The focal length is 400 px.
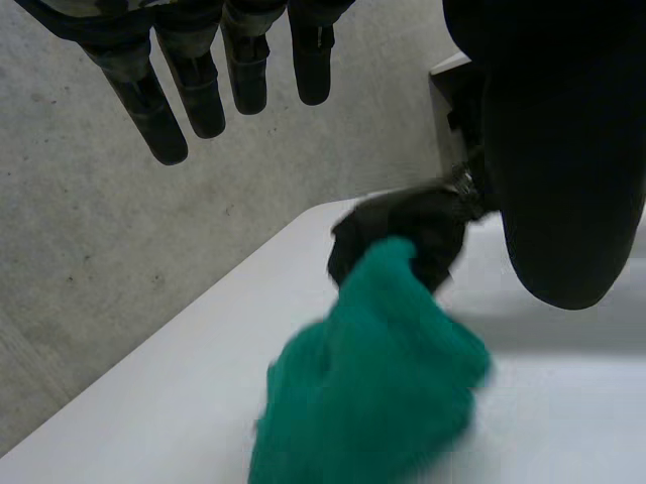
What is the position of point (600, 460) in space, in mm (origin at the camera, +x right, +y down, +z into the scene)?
(164, 128, 233)

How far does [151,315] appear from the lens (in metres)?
0.68

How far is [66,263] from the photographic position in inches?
23.19

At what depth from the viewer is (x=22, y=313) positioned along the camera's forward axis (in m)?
0.55

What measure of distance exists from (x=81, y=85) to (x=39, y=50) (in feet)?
0.21

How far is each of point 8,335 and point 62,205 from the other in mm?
194

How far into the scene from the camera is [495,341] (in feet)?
1.18

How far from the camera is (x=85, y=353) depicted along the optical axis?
1.972 feet

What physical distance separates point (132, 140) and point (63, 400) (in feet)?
1.39

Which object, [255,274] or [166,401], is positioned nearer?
[166,401]

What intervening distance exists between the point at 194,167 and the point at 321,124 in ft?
1.41

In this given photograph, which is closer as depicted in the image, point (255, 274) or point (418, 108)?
point (255, 274)

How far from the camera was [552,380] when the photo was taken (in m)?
0.30

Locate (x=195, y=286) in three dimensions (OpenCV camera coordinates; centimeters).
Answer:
(-24.4, 7.9, 75.3)

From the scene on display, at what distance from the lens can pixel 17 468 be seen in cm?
47.7

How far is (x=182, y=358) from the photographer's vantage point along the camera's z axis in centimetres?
55.6

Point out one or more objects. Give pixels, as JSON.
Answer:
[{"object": "towel", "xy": [368, 392]}]

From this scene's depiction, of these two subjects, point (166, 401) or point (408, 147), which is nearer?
point (166, 401)
